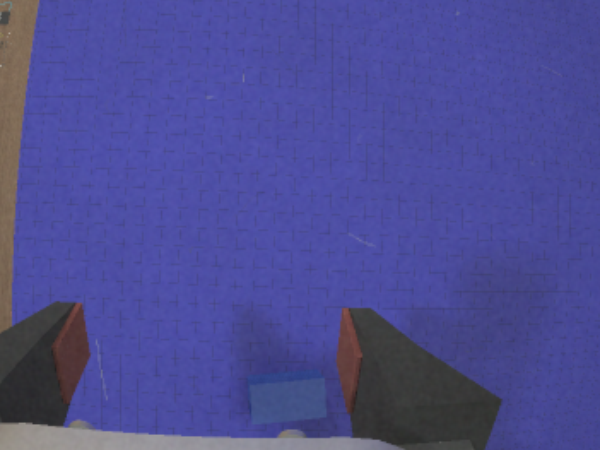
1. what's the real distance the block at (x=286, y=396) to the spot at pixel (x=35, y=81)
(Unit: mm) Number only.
197
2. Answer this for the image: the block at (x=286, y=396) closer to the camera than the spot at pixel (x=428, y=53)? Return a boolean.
true
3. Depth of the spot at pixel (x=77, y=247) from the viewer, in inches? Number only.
9.6
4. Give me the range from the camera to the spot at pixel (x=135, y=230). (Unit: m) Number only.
0.248
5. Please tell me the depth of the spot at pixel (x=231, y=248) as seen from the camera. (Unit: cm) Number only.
25.5
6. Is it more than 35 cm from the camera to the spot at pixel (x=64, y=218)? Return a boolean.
false
